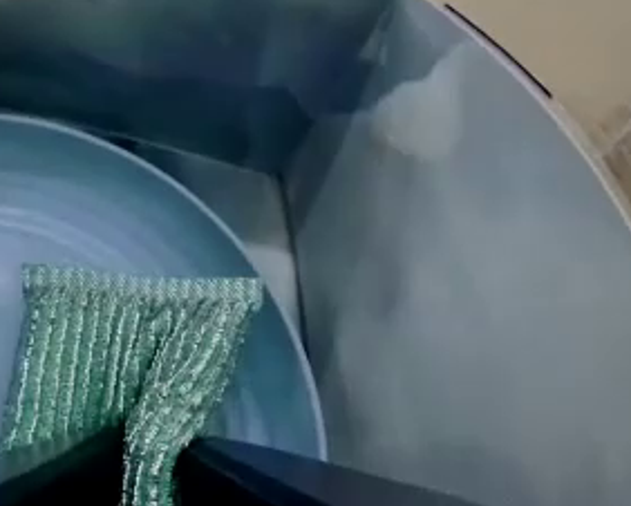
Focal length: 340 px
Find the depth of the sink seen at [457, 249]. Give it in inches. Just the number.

4

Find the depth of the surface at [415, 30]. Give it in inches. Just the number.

5

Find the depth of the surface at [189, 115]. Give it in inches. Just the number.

7

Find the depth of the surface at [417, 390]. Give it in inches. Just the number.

4

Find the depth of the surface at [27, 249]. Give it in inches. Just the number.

4

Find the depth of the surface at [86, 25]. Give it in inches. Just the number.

4

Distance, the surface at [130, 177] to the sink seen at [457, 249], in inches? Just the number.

4

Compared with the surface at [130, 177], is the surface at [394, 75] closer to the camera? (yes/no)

No.

